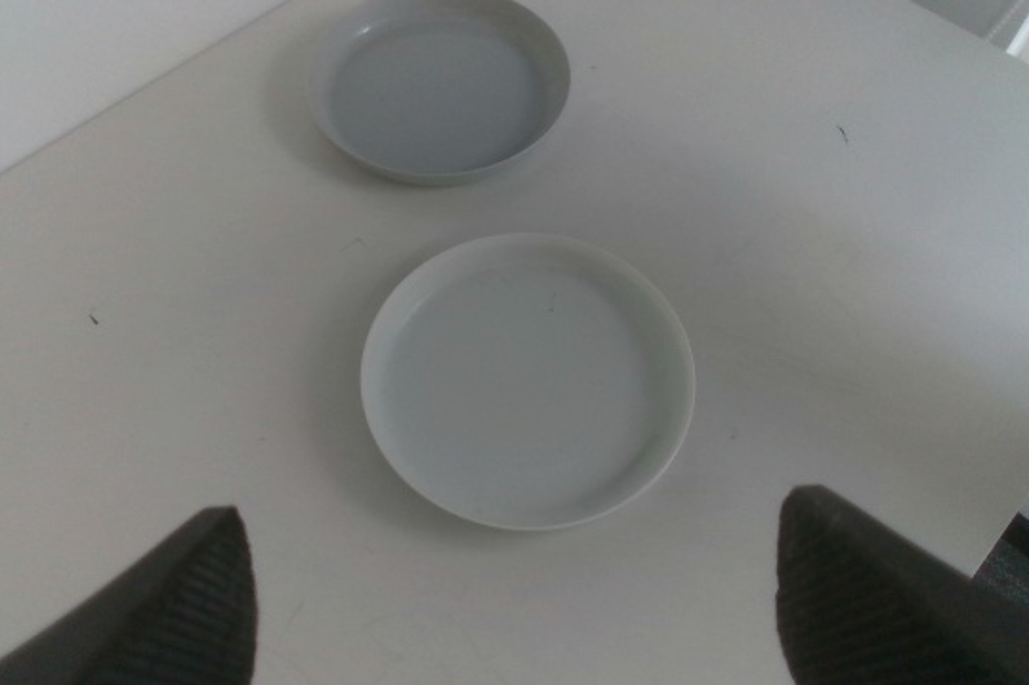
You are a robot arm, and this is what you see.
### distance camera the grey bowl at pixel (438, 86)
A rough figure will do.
Around 67 cm.

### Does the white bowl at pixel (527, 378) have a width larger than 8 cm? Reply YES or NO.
YES.

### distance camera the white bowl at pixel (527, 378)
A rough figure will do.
Estimated at 51 cm.

